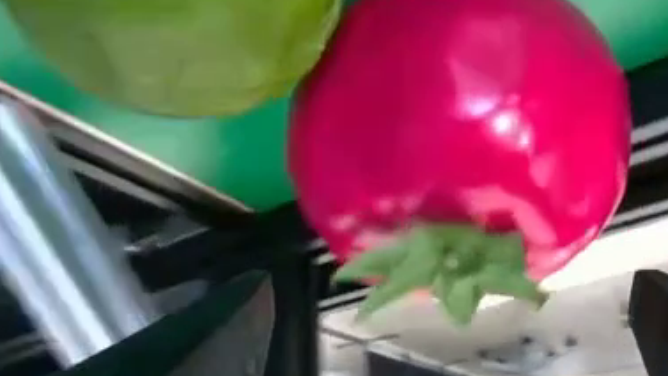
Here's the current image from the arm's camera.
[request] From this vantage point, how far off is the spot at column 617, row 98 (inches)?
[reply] 5.1in
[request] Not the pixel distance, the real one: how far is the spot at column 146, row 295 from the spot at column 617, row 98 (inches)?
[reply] 6.1in
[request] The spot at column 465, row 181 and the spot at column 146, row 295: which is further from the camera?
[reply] The spot at column 146, row 295
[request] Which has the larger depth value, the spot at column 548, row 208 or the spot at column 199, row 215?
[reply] The spot at column 199, row 215
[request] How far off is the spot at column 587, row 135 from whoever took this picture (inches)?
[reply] 4.9in
